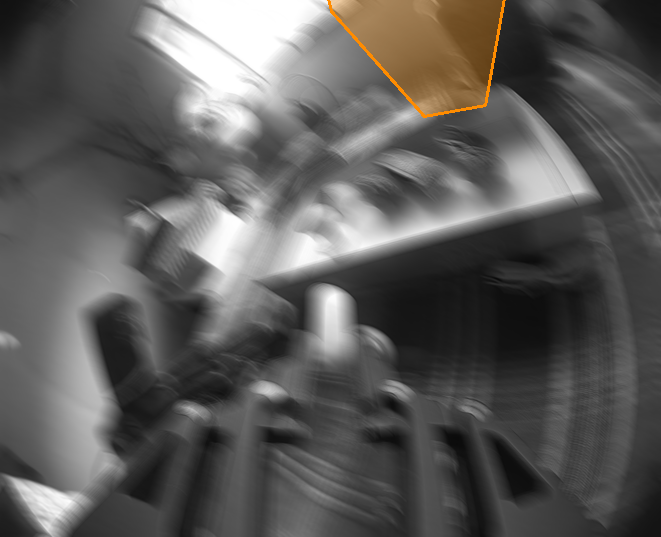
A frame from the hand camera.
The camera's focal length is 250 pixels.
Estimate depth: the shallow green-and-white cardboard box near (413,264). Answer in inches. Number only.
5.4
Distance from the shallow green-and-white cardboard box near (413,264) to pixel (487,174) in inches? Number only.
3.2
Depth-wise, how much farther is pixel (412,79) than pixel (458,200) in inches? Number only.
8.8
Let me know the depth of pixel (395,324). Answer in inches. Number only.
5.9
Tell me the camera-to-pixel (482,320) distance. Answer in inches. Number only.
4.4
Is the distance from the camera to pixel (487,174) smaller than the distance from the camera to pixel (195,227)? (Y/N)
Y
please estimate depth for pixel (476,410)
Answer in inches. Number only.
2.5
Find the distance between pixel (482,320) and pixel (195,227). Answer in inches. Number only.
22.2
